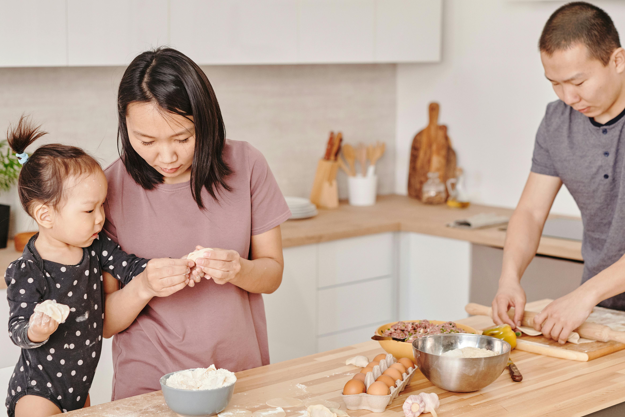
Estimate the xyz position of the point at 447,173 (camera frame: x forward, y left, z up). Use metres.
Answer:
(3.97, -0.67, 0.17)

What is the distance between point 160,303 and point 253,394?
0.31 m

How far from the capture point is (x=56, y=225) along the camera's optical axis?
1561 millimetres

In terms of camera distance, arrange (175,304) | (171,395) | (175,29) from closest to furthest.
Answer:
(171,395), (175,304), (175,29)

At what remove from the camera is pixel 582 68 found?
181cm

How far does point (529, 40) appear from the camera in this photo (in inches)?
142

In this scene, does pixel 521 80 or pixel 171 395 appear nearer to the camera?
pixel 171 395

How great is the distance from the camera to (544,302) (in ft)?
7.28

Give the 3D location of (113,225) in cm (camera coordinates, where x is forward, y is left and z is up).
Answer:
(170, 43, -4)

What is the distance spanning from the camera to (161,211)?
1709mm

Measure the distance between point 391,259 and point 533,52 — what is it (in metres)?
1.14

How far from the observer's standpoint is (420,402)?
1.42 m

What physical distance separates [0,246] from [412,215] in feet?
5.73

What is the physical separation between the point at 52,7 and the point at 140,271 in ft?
4.61

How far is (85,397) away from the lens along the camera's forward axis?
5.48 feet

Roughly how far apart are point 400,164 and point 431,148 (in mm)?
261

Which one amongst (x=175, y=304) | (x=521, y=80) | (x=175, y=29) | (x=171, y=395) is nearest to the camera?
(x=171, y=395)

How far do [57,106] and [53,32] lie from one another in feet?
1.47

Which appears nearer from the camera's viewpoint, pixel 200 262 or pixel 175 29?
pixel 200 262

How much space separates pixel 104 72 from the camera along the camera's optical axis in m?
3.19

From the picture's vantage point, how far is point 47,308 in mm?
1445

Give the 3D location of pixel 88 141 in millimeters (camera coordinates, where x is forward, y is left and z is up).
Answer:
(3166, 894, 267)
